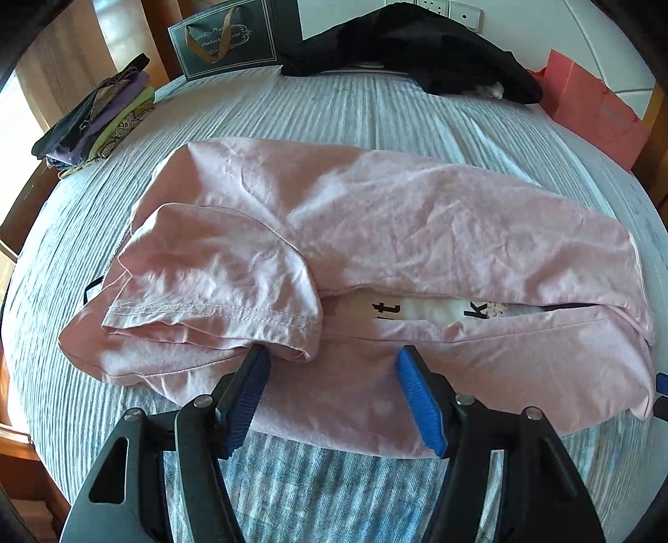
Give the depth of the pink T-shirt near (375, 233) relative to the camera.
14.9 cm

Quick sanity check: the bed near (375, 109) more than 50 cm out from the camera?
No

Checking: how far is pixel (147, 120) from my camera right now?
32.9 cm

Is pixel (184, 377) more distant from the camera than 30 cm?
No

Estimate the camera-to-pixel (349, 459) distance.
10.9 cm

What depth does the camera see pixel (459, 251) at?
14.1 cm

